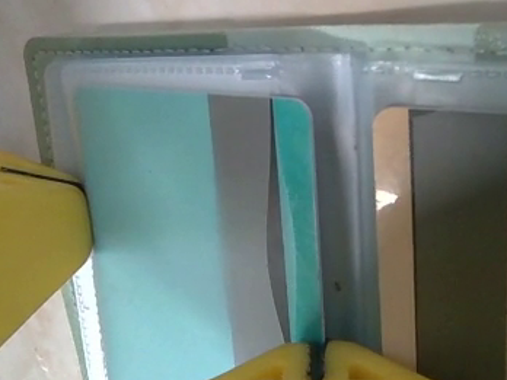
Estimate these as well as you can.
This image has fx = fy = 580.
Operator: With columns numbered from the left edge, is the column shift that would bring the teal-green card near (147,240) to the centre negative or positive?
Robot: Positive.
Operator: If you pull the teal-green card near (147,240) toward the centre of the photo, on which side of it are you, right or left?
Robot: Right.
